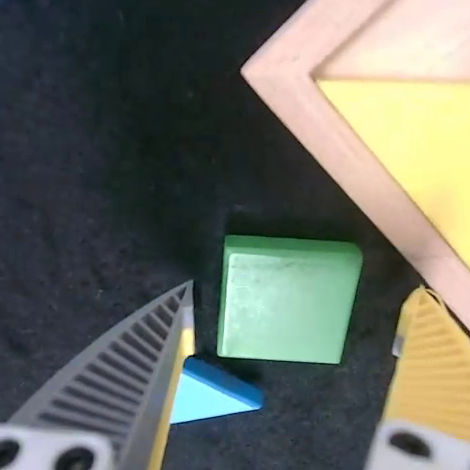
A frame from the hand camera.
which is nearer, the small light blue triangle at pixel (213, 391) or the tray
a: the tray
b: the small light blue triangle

a

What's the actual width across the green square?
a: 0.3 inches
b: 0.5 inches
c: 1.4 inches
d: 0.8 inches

c

